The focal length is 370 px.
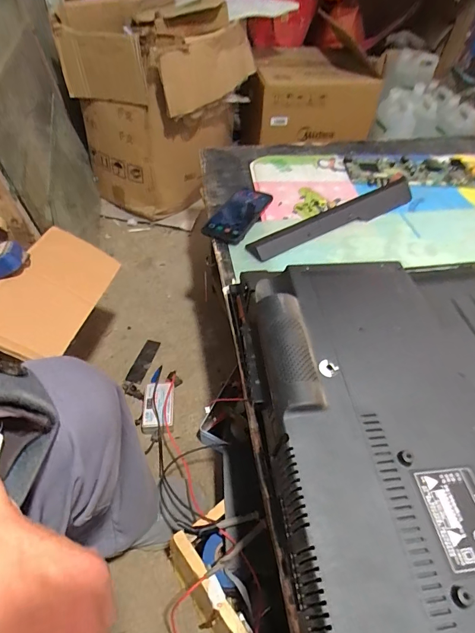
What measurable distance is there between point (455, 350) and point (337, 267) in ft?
0.549

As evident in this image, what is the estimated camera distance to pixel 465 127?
129.2cm

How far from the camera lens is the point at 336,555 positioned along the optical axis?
0.282 meters

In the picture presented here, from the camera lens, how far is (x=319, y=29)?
1.540 metres

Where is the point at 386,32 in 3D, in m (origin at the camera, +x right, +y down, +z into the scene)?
(0.549, -1.049, 1.384)

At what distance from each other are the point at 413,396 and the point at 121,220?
3.312 ft

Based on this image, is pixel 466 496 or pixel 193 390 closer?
pixel 466 496

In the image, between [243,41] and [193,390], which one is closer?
[193,390]

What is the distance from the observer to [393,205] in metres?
0.741

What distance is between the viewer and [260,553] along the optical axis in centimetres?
54.8

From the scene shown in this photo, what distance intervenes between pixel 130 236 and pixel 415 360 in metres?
0.924

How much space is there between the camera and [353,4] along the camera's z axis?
4.986 ft

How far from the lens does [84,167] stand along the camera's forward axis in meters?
1.061

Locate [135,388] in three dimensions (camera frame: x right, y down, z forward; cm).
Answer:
(-21.0, 14.7, 76.4)

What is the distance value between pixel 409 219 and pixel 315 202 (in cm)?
18.4

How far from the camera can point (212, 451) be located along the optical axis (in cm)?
69.9

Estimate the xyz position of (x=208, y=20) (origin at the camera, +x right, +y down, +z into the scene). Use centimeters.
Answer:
(-6.7, -67.1, 85.1)

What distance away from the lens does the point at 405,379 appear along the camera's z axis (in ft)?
1.272

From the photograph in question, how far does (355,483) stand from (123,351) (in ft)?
2.089

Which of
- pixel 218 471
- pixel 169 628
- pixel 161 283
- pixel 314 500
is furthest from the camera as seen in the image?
pixel 161 283

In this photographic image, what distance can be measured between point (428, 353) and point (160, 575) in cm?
51.7

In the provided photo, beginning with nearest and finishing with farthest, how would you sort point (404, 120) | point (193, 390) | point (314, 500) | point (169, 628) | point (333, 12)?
point (314, 500), point (169, 628), point (193, 390), point (404, 120), point (333, 12)

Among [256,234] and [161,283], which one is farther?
[161,283]
